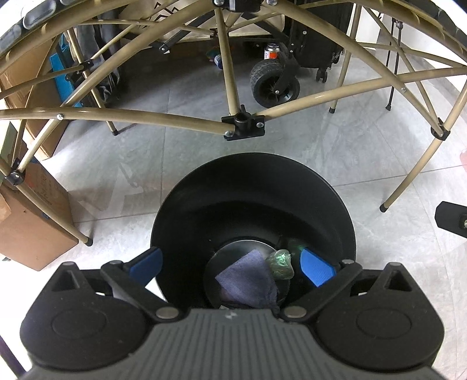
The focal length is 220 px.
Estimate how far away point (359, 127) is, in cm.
69.6
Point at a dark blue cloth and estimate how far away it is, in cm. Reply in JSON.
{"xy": [248, 282], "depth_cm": 38.5}
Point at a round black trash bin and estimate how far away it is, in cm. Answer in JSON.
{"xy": [254, 187], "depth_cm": 31.3}
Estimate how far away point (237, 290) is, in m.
0.38
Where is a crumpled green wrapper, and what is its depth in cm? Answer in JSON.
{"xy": [281, 263], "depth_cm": 40.7}
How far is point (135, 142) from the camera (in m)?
0.68
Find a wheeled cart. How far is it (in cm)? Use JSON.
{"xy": [274, 82], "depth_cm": 66.6}
